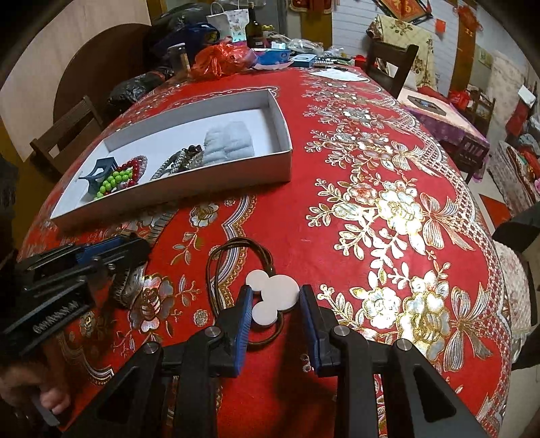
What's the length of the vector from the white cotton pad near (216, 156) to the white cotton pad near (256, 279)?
~11.0 centimeters
